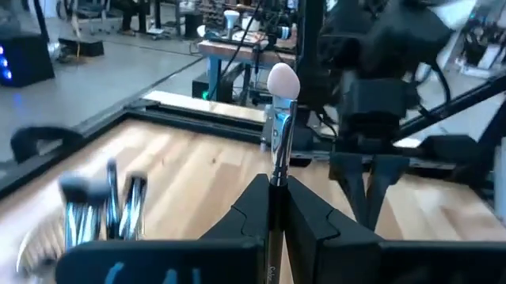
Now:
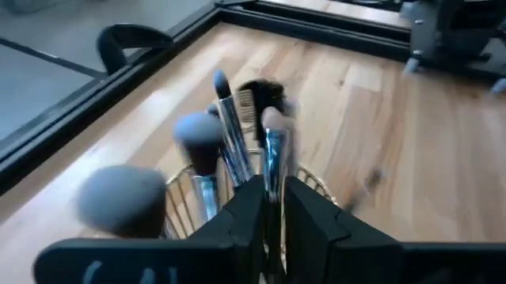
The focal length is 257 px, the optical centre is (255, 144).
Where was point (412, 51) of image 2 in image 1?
[262, 138]
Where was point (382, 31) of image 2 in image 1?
[246, 124]
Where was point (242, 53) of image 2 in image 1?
[142, 143]
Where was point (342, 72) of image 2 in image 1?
[216, 153]
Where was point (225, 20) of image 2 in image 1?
[131, 119]
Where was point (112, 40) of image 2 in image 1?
[26, 139]
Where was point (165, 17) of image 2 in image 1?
[86, 106]
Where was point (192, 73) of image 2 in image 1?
[97, 160]
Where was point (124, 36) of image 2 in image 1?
[39, 135]
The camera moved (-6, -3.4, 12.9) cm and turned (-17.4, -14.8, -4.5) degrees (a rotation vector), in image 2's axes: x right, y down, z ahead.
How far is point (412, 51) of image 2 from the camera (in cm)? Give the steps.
Match in image 1: (262, 138)
Lens distortion: small
With the camera's turn undone = (262, 138) rotated by (17.4, 14.8, 4.5) degrees = (337, 58)
Parallax in x = 337 - 412 = -75 px
Pixels from centre = 337 - 255 = 82 px
Depth = (focal length · move right - pixels from centre · move ahead) / parallax = (257 · (-6) - 82 · 12.9) / (-75) = (-1542 - 1057.8) / (-75) = -2599.8 / (-75) = 34.7 cm
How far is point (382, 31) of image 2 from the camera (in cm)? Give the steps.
Match in image 1: (246, 124)
Lens distortion: small
With the camera's turn undone = (246, 124) rotated by (17.4, 14.8, 4.5) degrees = (321, 41)
Parallax in x = 321 - 382 = -61 px
Pixels from centre = 321 - 255 = 66 px
Depth = (focal length · move right - pixels from centre · move ahead) / parallax = (257 · (-6) - 66 · 12.9) / (-61) = (-1542 - 851.4) / (-61) = -2393.4 / (-61) = 39.2 cm
